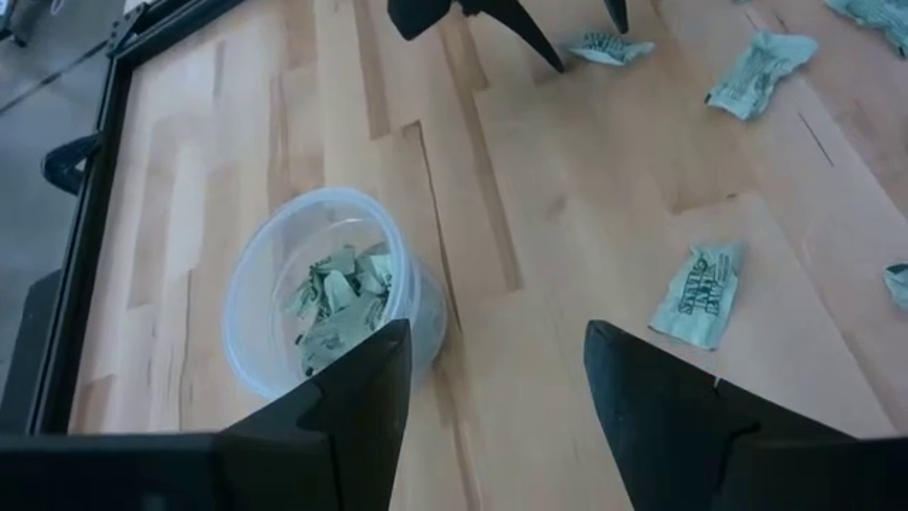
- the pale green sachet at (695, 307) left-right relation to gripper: right
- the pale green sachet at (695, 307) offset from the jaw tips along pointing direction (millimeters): 106
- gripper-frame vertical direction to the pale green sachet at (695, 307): down
